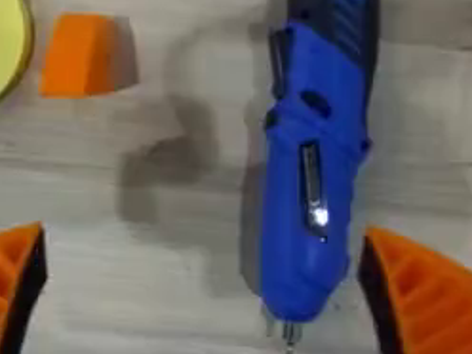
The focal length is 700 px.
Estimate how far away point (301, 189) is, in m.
0.351
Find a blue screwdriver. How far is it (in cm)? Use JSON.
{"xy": [324, 42], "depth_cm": 34.2}
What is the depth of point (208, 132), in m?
0.388
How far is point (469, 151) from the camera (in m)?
0.388
